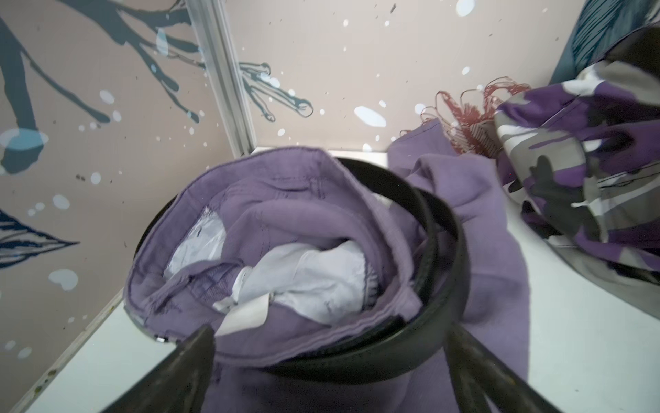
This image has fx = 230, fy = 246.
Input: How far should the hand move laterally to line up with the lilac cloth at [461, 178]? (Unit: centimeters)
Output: Probably 14.1 cm to the right.
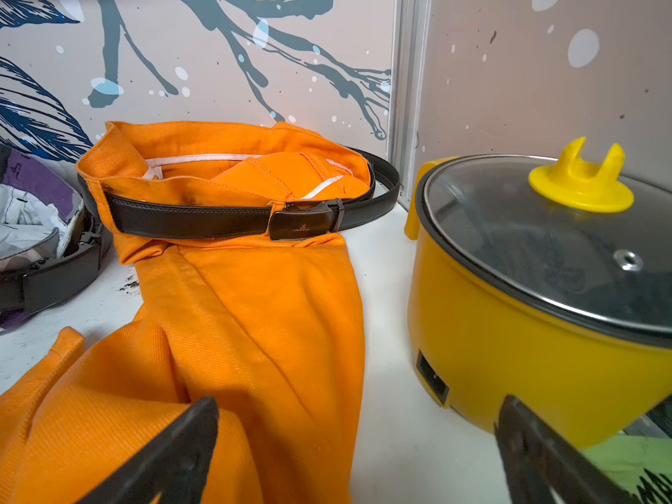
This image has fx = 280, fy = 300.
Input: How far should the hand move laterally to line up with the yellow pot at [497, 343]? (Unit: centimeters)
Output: Probably 6.7 cm to the right.
